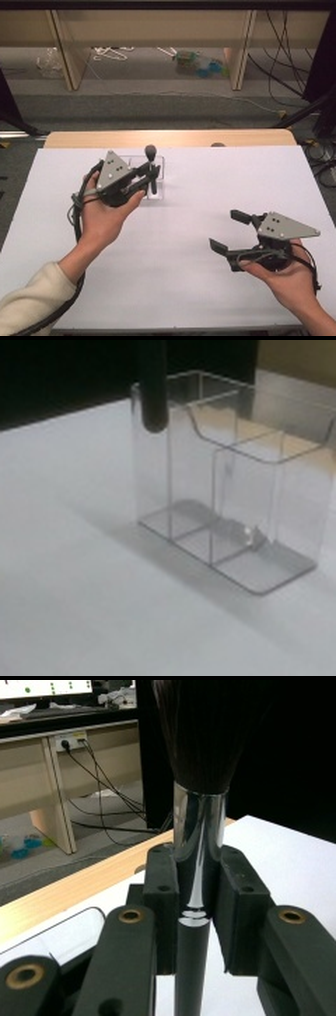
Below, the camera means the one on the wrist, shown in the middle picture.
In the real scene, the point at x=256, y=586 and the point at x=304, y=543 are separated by 3.9 centimetres, point to point.
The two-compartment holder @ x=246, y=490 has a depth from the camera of 31.0 centimetres.
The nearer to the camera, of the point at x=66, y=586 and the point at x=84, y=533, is the point at x=66, y=586.
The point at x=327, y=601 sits 33.1 centimetres from the camera.
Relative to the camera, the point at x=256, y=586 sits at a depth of 33.9 centimetres.
